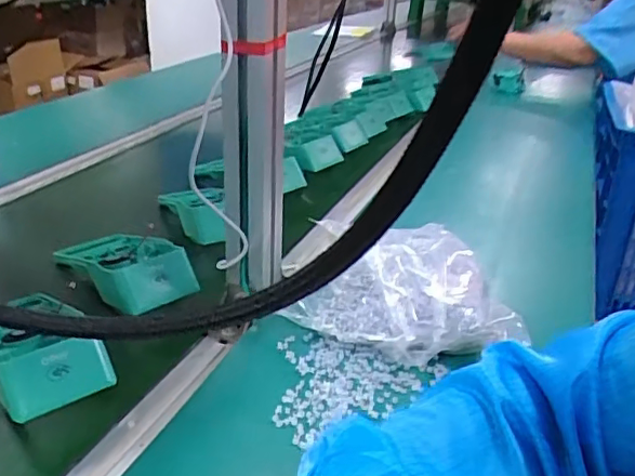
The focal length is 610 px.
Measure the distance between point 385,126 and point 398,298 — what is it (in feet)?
2.204

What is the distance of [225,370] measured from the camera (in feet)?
1.675

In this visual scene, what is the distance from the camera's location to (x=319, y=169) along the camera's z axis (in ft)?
3.122

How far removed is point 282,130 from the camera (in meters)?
1.083

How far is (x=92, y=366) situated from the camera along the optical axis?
18.60 inches

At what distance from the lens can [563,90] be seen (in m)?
1.598

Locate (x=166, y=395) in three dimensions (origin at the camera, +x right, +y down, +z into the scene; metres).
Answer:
(-0.123, 0.128, 0.496)

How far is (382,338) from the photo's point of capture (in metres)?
0.551

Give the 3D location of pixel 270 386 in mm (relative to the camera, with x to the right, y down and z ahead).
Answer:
(-39, 124, 509)

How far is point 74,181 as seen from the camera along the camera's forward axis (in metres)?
0.940

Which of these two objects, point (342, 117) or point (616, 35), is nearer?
point (342, 117)

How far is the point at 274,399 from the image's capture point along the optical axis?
0.499 m

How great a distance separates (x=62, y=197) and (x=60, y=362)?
497 mm

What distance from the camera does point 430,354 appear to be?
0.535m

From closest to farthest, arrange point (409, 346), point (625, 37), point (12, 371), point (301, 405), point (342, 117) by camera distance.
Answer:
point (12, 371)
point (301, 405)
point (409, 346)
point (342, 117)
point (625, 37)

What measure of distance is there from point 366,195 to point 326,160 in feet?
0.355

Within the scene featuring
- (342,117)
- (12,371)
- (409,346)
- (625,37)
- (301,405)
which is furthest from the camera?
(625,37)

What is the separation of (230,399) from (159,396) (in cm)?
6.1

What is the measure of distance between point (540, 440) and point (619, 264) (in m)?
0.956

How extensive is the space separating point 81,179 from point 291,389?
607mm

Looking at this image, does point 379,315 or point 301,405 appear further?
point 379,315

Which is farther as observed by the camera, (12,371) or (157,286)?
(157,286)

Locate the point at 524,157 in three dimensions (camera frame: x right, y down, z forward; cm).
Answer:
(46.8, -18.3, 139.7)
